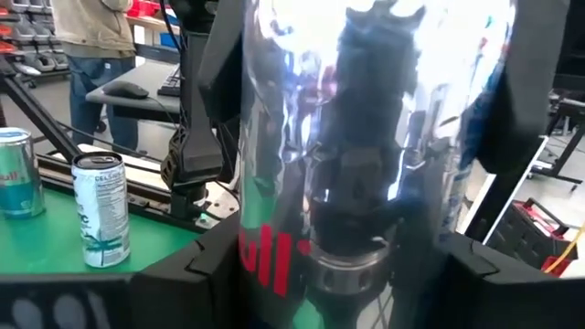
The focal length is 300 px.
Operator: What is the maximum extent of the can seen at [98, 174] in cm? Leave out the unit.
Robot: 16.1
